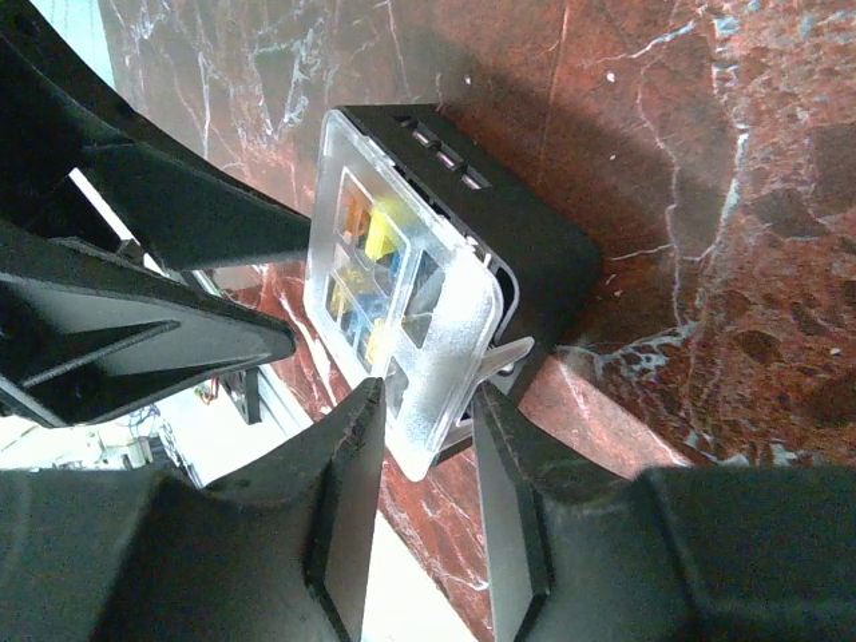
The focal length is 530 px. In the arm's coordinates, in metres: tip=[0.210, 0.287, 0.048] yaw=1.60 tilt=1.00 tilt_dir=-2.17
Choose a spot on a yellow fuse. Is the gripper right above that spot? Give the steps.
Yellow fuse: pixel (379, 241)
Going straight down, the gripper lands at: (415, 387)
Offset right in the picture ≈ -0.017 m
Offset up in the picture ≈ 0.039 m
Picture right, in the arm's axes = (cos(yaw), sin(yaw)) = (cos(1.60), sin(1.60)) = (-0.029, 1.000)
Picture up, in the arm's axes = (-sin(yaw), cos(yaw)) = (-1.000, -0.029)
Move = offset right × picture right + offset up × picture up = -0.017 × (-0.029, 1.000) + 0.039 × (-1.000, -0.029) = (-0.039, -0.018) m
New position = tip + move = (0.210, 0.287) + (-0.039, -0.018) = (0.171, 0.269) m
Length of the move = √((-0.039)² + (-0.018)²) = 0.043 m
Lined up (within 0.02 m)? 0.043 ≥ 0.02, so no
